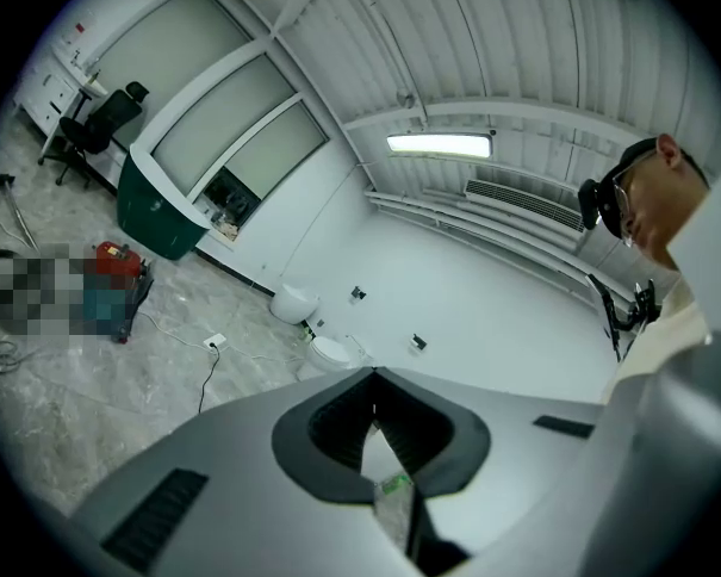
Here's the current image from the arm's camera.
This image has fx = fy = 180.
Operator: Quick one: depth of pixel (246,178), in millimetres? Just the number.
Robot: 2060
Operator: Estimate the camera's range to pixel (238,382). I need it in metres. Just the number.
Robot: 1.105
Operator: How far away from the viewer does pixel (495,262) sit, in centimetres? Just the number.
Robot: 200.5
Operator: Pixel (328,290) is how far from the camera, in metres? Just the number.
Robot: 2.983
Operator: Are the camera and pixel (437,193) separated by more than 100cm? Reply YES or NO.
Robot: YES
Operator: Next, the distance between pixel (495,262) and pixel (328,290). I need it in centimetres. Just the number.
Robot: 251.8
